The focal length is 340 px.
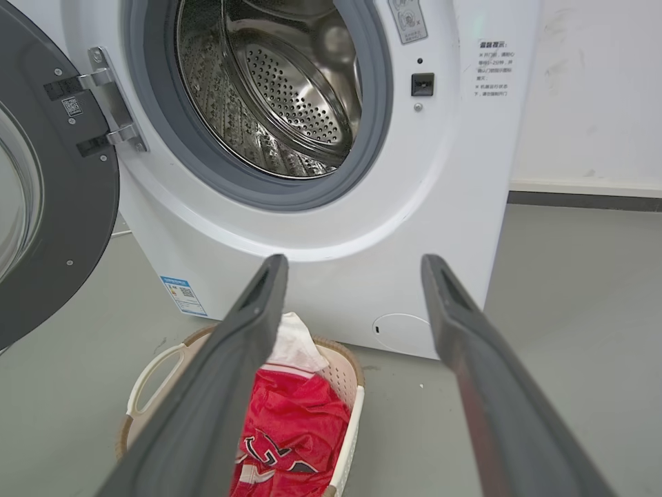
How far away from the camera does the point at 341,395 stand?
1.811 ft

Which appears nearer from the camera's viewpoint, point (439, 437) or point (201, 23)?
point (439, 437)

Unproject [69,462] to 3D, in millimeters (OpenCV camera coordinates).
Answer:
(-446, 364, 582)

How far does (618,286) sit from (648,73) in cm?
48.2

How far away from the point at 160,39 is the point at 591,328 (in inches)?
34.05

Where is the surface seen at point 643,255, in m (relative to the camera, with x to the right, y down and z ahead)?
(0.737, 0.016, 0.753)

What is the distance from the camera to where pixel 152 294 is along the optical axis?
0.90 meters

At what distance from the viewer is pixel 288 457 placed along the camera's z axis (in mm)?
472

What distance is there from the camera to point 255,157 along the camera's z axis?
0.62m

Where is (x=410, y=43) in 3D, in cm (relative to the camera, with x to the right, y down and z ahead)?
(7.6, -19.8, 32.2)

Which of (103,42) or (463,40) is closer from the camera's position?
(463,40)

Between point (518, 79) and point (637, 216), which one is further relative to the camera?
point (637, 216)

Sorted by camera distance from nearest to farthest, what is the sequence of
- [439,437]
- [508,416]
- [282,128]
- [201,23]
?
[508,416] < [439,437] < [201,23] < [282,128]

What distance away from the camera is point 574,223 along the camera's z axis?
88.1 cm

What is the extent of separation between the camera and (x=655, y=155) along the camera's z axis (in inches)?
30.90

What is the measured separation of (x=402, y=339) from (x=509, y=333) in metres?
0.23

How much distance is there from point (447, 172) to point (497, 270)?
513 millimetres

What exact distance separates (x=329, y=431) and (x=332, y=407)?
0.04m

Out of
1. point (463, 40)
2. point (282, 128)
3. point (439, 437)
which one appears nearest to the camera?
point (463, 40)

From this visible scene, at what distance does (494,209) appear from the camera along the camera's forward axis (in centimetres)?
38.1

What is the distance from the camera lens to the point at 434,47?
315 mm

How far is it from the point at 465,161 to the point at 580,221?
0.75m

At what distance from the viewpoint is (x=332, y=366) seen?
1.735 feet
